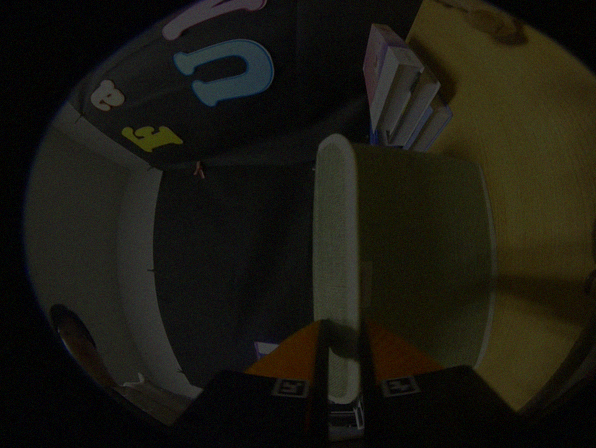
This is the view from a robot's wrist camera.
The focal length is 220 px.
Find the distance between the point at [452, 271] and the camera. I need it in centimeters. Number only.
14.5
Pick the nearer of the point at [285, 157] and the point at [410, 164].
point at [410, 164]
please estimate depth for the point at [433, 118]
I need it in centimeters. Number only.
20.9
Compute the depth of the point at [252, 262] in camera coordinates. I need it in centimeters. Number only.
113.7
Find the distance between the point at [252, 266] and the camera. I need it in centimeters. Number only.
113.1
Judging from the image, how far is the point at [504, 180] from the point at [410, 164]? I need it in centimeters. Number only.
10.1
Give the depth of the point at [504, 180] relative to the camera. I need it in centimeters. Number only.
13.4
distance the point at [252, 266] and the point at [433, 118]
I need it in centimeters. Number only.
109.0
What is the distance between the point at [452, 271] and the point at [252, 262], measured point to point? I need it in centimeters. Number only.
107.7
